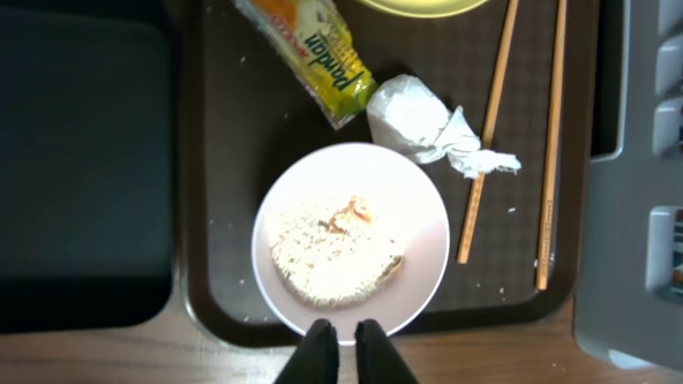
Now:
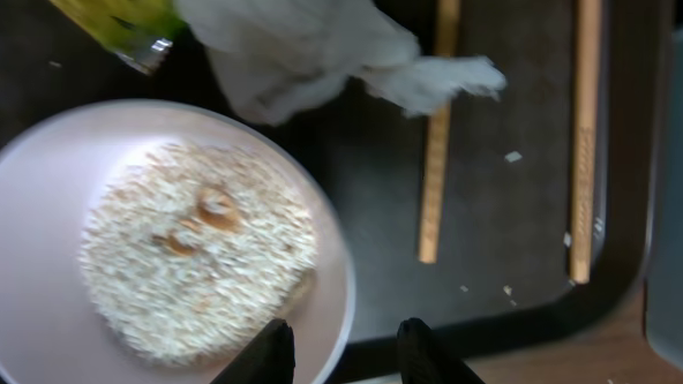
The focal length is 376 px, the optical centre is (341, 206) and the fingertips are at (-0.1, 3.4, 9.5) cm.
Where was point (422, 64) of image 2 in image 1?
[482, 152]
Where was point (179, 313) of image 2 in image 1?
[328, 270]
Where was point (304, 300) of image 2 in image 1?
[397, 274]
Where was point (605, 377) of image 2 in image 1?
[551, 361]
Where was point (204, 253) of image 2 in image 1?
[349, 235]
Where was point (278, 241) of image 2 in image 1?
[389, 236]
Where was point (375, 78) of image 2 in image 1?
[456, 156]
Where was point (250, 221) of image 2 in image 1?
[376, 221]
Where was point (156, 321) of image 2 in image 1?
[313, 272]
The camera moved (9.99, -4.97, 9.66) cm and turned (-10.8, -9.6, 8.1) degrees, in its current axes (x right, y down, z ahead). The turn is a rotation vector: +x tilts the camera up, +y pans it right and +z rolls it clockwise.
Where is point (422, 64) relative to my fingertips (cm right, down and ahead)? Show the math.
Same point in image 1: (482, 152)
Lens distortion: small
Corrected for the turn = (482, 152) rotated by (10.8, 9.6, -8.1) degrees = (554, 41)
Disparity in x = 554 - 422 = 132 px
Pixels from centre = 554 - 341 = 213 px
Depth = (focal length * move right - pixels from centre * move ahead) / disparity = (376 * 9.99 - 213 * 9.66) / 132 = (3756.24 - 2057.58) / 132 = 1698.66 / 132 = 12.9 cm
Right of the camera = (x - centre x) * depth / focal length = (422 - 341) * 12.9 / 376 = 2.8 cm
Down from the camera = (y - centre y) * depth / focal length = (64 - 206) * 12.9 / 376 = -4.9 cm
Offset = (right, down, depth) - fingertips = (2.8, -4.9, 12.9) - (-0.1, 3.4, 9.5) = (2.9, -8.3, 3.4) cm
If I closed now, would that point be between the fingertips? no
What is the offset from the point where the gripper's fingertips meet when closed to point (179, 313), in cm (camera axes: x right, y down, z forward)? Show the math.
Same point in image 1: (328, 270)
Lens distortion: small
Corrected for the turn = (328, 270) rotated by (10.8, 9.6, -8.1) degrees = (395, 196)
Disparity in x = 395 - 179 = 216 px
Pixels from centre = 395 - 341 = 54 px
Depth = (focal length * move right - pixels from centre * move ahead) / disparity = (376 * 9.99 - 54 * 9.66) / 216 = (3756.24 - 521.64) / 216 = 3234.6 / 216 = 15.0 cm
Right of the camera = (x - centre x) * depth / focal length = (179 - 341) * 15.0 / 376 = -6.5 cm
Down from the camera = (y - centre y) * depth / focal length = (313 - 206) * 15.0 / 376 = 4.3 cm
Offset = (right, down, depth) - fingertips = (-6.5, 4.3, 15.0) - (-0.1, 3.4, 9.5) = (-6.4, 0.9, 5.5) cm
If I closed now, would that point be between the fingertips? no
